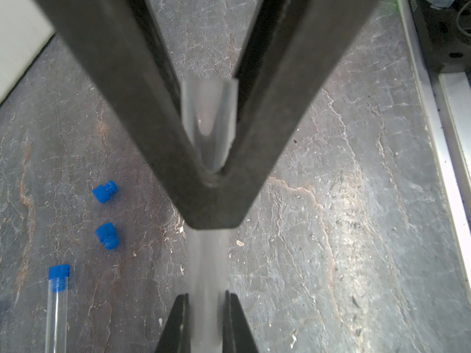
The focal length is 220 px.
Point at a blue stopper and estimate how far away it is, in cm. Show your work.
Position in the image: (102, 192)
Edge pixels: (96, 197), (115, 184)
Size in pixels = √((115 - 96)² + (197 - 184)²) = 23 px
Actual size ≈ 2.2 cm
Distance = focal length · actual size / size in pixels = 220 · 2.2 / 23 = 21.0 cm
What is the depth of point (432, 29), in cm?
21.6
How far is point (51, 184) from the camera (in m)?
0.25
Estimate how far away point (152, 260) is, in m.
0.20
